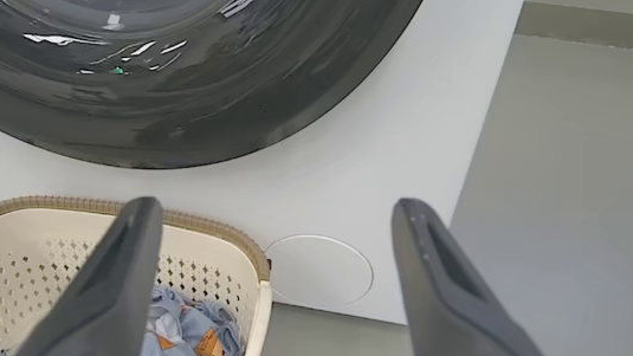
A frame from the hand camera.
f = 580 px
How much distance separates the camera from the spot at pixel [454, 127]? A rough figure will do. 432 millimeters
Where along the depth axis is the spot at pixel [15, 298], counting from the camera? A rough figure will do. 543 millimeters
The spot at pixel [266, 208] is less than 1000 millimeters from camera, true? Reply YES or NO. YES
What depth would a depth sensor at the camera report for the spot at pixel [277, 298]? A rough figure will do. 592 millimeters
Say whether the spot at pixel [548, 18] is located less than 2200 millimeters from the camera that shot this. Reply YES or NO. YES
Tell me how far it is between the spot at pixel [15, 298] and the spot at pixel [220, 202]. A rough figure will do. 225 millimeters
